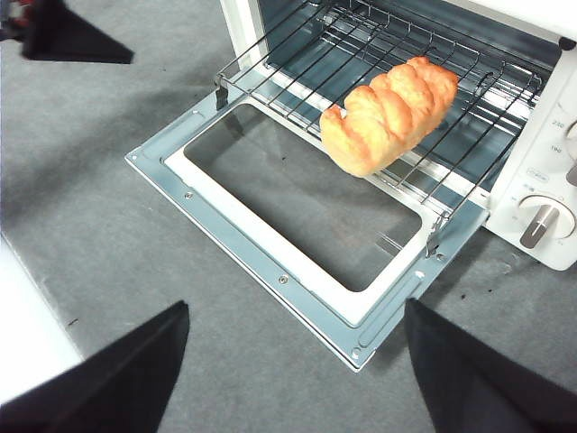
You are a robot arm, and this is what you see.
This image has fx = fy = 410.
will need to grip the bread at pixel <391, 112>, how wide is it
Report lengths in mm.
58 millimetres

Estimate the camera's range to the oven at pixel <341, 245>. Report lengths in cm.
37.2 centimetres

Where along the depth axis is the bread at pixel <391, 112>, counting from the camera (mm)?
287 millimetres

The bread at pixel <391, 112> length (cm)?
10.4 centimetres

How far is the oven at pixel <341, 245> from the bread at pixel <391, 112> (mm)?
134 millimetres

